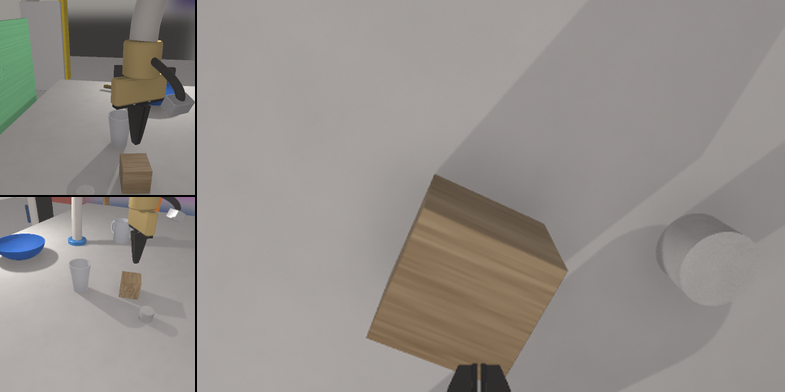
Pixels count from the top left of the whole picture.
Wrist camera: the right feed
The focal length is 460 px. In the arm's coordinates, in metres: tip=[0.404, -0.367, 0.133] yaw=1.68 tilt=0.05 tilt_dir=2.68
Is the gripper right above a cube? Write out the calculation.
Cube: pixel (468, 281)
Spot straight below the gripper: (476, 300)
Error right in the picture ≈ -0.003 m
Error up in the picture ≈ 0.007 m
Picture right, in the arm's axes = (cos(yaw), sin(yaw)) = (cos(1.68), sin(1.68)) = (-0.109, 0.994)
Picture up, in the arm's axes = (-sin(yaw), cos(yaw)) = (-0.994, -0.109)
Move = error right × picture right + error up × picture up = -0.003 × (-0.109, 0.994) + 0.007 × (-0.994, -0.109) = (-0.007, -0.004) m
Goal = tip + move = (0.404, -0.367) + (-0.007, -0.004) = (0.397, -0.371) m
Length of the move = √((-0.007)² + (-0.004)²) = 0.008 m
Lined up (within 0.02 m)? 0.008 < 0.02, so yes
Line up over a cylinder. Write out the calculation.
Cylinder: pixel (708, 259)
Spot straight below the gripper: (476, 300)
Error right in the picture ≈ 0.105 m
Error up in the picture ≈ 0.005 m
Picture right, in the arm's axes = (cos(yaw), sin(yaw)) = (cos(1.68), sin(1.68)) = (-0.109, 0.994)
Picture up, in the arm's axes = (-sin(yaw), cos(yaw)) = (-0.994, -0.109)
Move = error right × picture right + error up × picture up = 0.105 × (-0.109, 0.994) + 0.005 × (-0.994, -0.109) = (-0.016, 0.104) m
Goal = tip + move = (0.404, -0.367) + (-0.016, 0.104) = (0.388, -0.263) m
Length of the move = √((-0.016)² + 0.104²) = 0.105 m
Lined up before the move (within 0.02 m)? 0.105 ≥ 0.02, so no
